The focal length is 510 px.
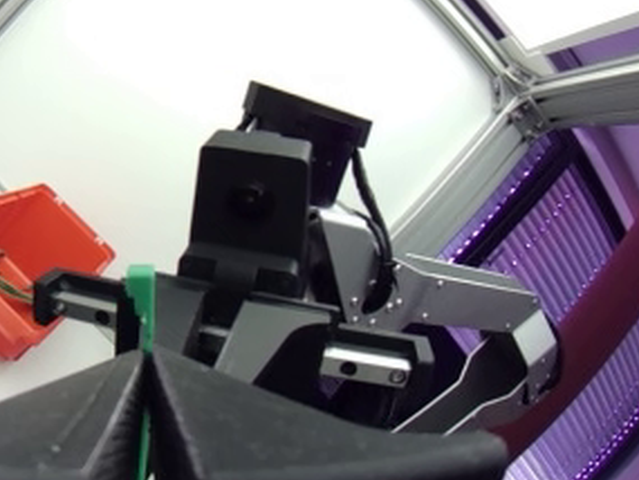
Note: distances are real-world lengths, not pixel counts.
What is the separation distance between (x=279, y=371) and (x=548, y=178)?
2852mm

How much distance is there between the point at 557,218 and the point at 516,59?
2320 millimetres

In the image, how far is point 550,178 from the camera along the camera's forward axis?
2.671m

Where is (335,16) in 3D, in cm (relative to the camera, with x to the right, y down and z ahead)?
(4.4, -35.0, 76.5)

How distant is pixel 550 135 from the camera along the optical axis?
2761 millimetres

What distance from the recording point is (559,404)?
225.3 centimetres

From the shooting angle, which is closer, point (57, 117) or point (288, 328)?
point (288, 328)

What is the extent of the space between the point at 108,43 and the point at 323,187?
0.607m

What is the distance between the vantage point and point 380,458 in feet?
0.142

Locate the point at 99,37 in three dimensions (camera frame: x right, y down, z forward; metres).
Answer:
(-0.327, -0.323, 0.696)

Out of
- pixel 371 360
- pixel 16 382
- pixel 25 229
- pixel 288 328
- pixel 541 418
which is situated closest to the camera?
pixel 288 328

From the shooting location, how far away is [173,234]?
0.767m

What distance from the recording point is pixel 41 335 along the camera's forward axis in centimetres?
43.9

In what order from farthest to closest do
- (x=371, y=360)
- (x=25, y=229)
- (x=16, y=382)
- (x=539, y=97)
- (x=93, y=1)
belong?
1. (x=539, y=97)
2. (x=93, y=1)
3. (x=25, y=229)
4. (x=16, y=382)
5. (x=371, y=360)

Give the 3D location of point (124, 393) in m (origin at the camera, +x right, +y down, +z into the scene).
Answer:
(-0.028, 0.023, 0.069)

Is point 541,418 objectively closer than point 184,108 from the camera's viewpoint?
No

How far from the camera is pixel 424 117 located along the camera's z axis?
0.817m

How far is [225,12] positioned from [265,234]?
643mm

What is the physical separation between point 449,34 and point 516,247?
7.174 ft

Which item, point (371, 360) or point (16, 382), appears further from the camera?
point (16, 382)

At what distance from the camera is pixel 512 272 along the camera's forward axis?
2776 millimetres

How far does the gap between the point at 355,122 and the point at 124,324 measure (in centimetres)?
14.9

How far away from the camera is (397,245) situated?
2.642ft
